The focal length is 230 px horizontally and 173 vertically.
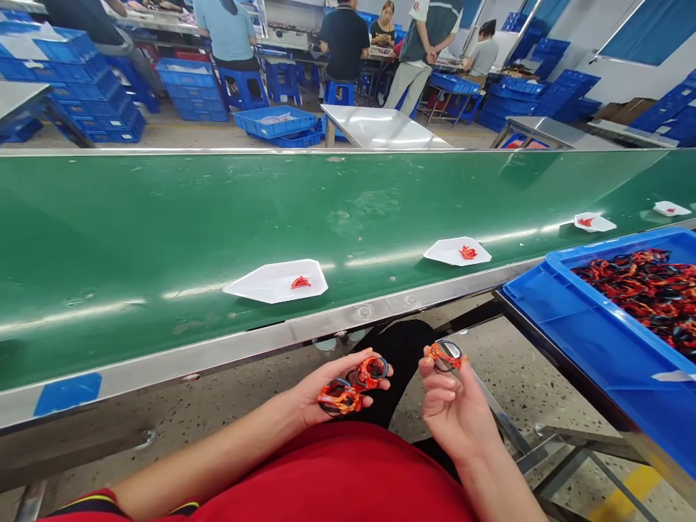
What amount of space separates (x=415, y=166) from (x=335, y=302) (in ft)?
2.062

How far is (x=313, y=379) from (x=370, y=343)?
37.7 cm

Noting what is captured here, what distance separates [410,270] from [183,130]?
2699mm

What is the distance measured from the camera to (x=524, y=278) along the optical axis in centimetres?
35.4

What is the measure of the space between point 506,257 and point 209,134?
2.593 metres

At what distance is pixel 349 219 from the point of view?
0.478m

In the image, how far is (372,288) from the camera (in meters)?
0.369

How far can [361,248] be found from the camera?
422 mm

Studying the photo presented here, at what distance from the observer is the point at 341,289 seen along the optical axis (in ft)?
1.199

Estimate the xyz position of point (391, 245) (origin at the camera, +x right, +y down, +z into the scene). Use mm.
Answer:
(86, -40, 439)

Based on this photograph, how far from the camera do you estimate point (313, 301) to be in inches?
13.82

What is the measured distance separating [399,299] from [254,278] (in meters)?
0.219

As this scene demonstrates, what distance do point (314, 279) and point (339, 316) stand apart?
0.264 feet

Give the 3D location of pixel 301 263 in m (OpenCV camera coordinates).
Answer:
(-0.071, 0.007, 0.358)

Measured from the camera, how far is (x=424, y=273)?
39.8cm

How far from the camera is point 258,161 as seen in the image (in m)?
0.610

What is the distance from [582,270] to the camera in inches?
14.91

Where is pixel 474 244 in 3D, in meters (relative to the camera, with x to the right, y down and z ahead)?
(0.252, -0.043, 0.431)
